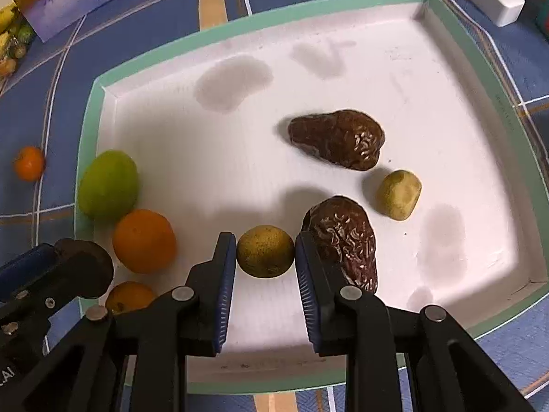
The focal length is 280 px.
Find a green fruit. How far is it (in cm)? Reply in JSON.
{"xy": [110, 184], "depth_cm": 16.0}
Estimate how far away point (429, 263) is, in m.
0.134
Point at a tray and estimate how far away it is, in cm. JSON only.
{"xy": [200, 119], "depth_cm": 19.7}
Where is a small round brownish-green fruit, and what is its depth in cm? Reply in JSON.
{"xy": [264, 247], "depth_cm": 11.9}
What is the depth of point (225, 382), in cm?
12.3
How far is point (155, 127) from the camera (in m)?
0.204
